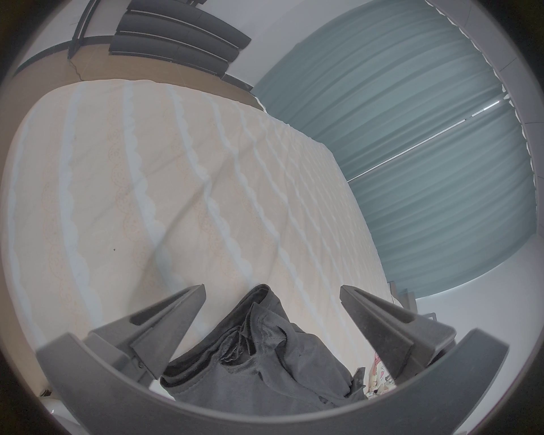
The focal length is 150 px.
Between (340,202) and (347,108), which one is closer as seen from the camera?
(340,202)

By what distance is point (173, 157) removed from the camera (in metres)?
0.154

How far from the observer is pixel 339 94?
1.100 m

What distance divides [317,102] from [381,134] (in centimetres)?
71.5

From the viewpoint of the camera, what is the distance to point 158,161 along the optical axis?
0.452ft

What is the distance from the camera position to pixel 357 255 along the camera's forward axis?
21.65 inches

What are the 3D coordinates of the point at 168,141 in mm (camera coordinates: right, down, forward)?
(-133, -98, 153)

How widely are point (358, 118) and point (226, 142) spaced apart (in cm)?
146.9

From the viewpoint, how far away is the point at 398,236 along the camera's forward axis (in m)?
1.193

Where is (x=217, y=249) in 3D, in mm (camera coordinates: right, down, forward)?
(-60, 36, 158)

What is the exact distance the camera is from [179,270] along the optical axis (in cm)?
12.1

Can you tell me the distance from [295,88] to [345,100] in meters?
0.588

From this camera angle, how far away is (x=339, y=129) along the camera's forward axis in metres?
1.225

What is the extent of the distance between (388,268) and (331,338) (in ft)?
5.497

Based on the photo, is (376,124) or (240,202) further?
(376,124)

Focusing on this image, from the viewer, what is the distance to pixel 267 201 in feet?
0.842

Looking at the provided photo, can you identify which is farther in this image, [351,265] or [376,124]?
[376,124]

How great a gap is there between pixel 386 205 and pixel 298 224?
1364 mm

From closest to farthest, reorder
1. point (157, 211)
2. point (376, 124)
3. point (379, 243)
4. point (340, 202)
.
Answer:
point (157, 211)
point (340, 202)
point (376, 124)
point (379, 243)

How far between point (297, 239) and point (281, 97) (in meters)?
1.860

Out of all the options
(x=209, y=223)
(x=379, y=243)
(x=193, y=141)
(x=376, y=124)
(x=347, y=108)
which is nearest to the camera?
(x=209, y=223)

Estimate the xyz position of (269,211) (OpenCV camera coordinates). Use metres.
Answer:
(-0.003, -0.010, 0.249)

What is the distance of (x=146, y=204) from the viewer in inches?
4.60
